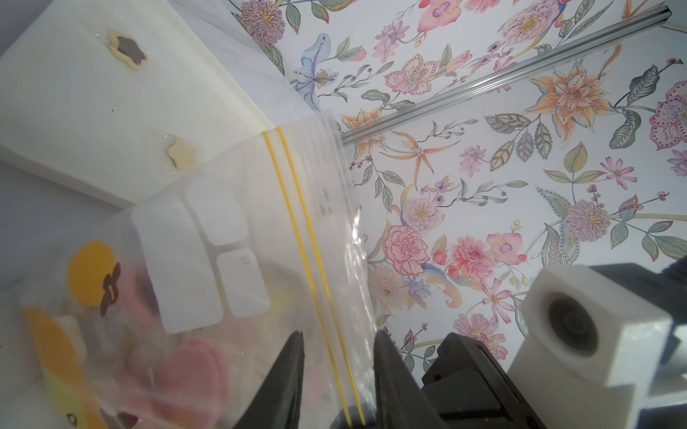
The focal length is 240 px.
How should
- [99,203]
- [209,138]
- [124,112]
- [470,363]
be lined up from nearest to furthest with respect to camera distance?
[470,363]
[99,203]
[124,112]
[209,138]

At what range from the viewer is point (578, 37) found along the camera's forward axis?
67.6 cm

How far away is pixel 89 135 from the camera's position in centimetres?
18.3

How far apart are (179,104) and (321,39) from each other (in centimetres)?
39.1

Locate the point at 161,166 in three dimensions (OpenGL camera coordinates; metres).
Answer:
(-0.171, 0.039, -0.231)

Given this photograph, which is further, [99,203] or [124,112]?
[124,112]

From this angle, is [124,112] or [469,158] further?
[469,158]

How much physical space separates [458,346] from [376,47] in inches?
24.57

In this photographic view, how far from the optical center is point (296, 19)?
1.594ft

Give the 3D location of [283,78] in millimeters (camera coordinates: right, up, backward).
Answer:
(-135, 290, -569)

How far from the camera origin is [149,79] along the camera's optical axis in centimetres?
24.1

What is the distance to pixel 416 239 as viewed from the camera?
0.77 m

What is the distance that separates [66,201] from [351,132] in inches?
31.66

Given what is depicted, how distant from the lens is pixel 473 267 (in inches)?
27.52

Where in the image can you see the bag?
(242, 229)

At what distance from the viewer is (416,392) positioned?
0.07 meters

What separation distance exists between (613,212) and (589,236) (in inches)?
3.02

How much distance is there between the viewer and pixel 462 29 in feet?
1.92
